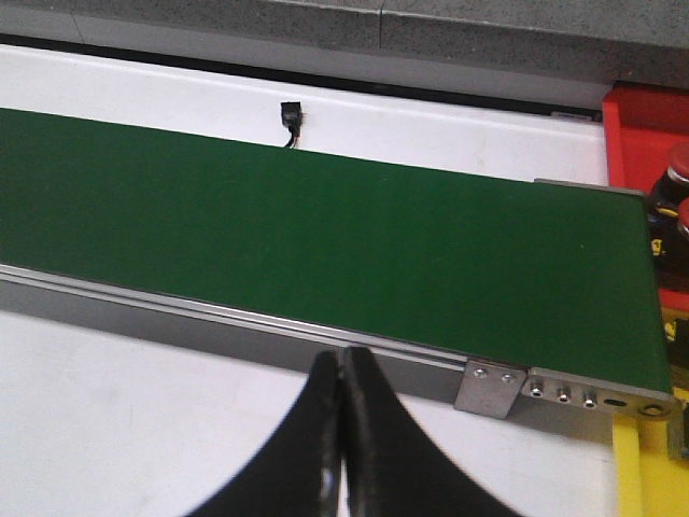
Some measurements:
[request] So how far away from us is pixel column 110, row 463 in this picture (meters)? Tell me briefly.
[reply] Somewhere near 0.341 metres.
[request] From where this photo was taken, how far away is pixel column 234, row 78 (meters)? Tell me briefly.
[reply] Looks like 0.602 metres.
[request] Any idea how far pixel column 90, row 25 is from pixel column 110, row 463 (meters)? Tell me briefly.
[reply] My estimate is 0.498 metres.
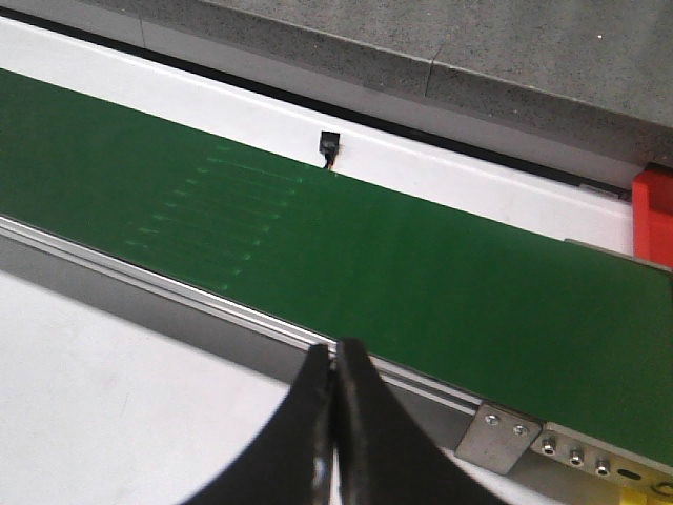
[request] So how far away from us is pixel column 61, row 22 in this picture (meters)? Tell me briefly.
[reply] Somewhere near 0.686 metres.
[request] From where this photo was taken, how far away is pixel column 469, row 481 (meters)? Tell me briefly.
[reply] Looks like 0.065 metres.
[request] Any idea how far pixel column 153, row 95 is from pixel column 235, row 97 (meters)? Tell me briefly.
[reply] My estimate is 0.093 metres.
